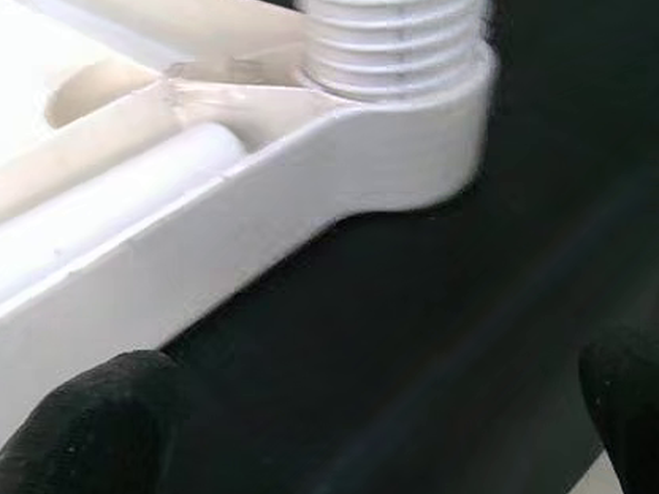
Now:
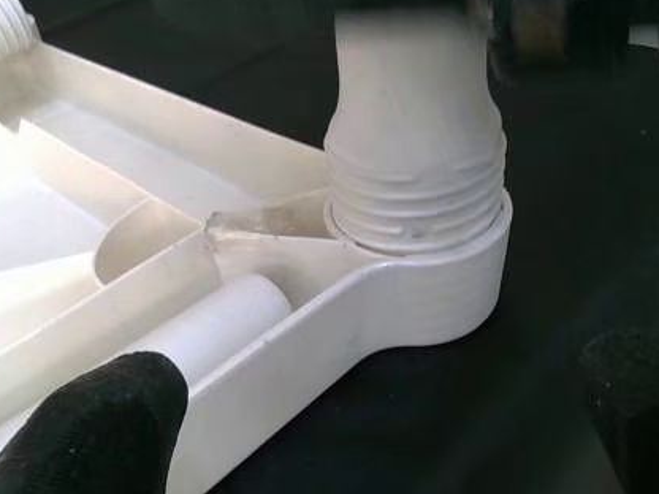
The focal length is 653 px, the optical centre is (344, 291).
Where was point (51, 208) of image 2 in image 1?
[5, 83]
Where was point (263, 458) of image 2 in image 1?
[217, 318]
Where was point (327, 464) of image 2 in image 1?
[285, 325]
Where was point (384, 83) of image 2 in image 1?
out of view
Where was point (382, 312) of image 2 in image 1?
[350, 167]
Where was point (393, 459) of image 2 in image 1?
[357, 321]
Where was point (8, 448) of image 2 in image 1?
on the gripper
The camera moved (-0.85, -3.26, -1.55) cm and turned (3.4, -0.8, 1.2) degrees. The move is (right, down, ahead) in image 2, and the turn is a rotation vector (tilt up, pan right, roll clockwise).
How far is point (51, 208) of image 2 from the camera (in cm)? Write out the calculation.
Same point in image 1: (5, 83)
Lens distortion: small
With the camera's turn undone = (5, 83) rotated by (-3.4, 0.8, -1.2) degrees = (18, 133)
Disparity in y = 133 - 208 = -75 px
Pixels from centre = 133 - 291 = -158 px
Depth = (focal length * move down - pixels from centre * move ahead) / disparity = (653 * (-3.26) - (-158) * (-1.55)) / (-75) = (-2128.78 - 244.9) / (-75) = -2373.68 / (-75) = 31.6 cm
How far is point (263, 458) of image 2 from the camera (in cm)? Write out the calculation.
Same point in image 1: (217, 318)
Lens distortion: small
With the camera's turn undone = (217, 318) rotated by (-3.4, 0.8, -1.2) degrees = (227, 359)
Disparity in y = 359 - 458 = -99 px
Pixels from centre = 359 - 291 = 68 px
Depth = (focal length * move down - pixels from centre * move ahead) / disparity = (653 * (-3.26) - 68 * (-1.55)) / (-99) = (-2128.78 - (-105.4)) / (-99) = -2023.38 / (-99) = 20.4 cm
